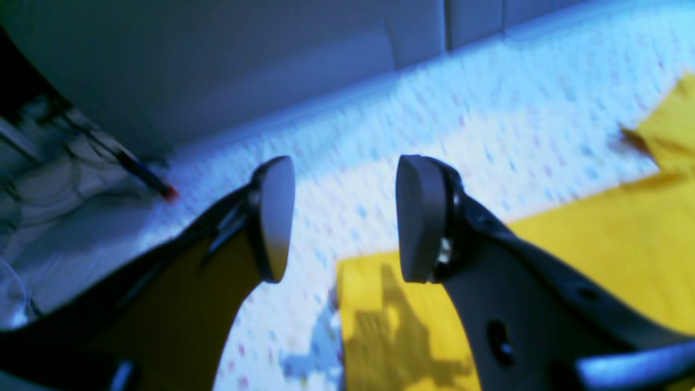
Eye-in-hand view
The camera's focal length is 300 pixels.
1. What is the depth value of the point at (421,25)? No need to be exact.
21 inches
2. The point at (592,244) is it farther from camera than the point at (63,126)?
no
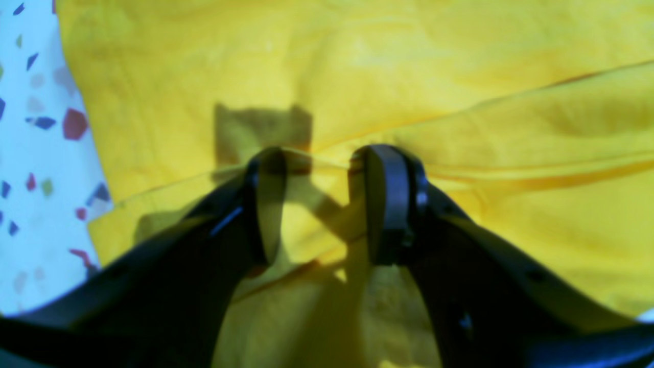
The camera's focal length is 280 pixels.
3. What is the depth value of the point at (558,62)? No need to be exact.
4 inches
4. The point at (359,65) is it farther from camera than the point at (179,278)?
yes
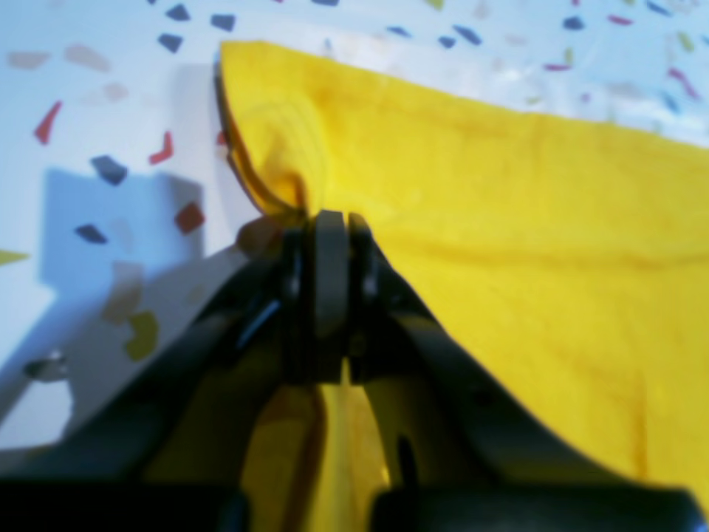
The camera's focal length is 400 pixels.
5. What is the depth value of the point at (65,116)? No need to be exact.
4 inches
6. The point at (343,32) is it farther from camera than the point at (194,411)?
yes
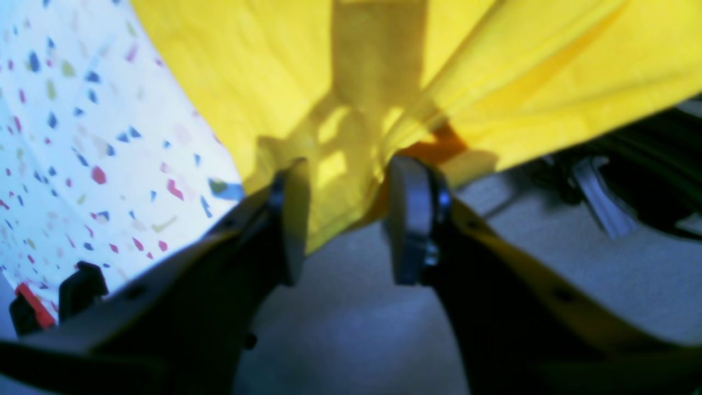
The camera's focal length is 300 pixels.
7. What is the depth value of the point at (182,220)? No need to be exact.
8 inches
8. The point at (373,177) is it farther from camera than the point at (567,42)?
yes
